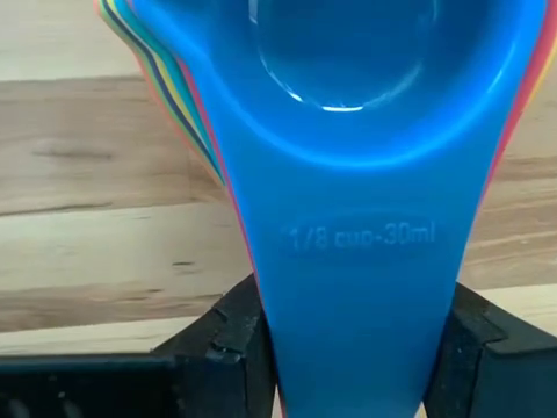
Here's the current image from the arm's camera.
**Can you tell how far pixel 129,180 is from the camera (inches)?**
5.3 in

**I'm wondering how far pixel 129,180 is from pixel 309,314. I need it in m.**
0.091 m

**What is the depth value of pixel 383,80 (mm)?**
62 mm

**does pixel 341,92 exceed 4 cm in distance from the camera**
yep

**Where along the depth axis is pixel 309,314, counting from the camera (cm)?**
7.1 cm

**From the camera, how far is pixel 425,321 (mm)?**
71 mm

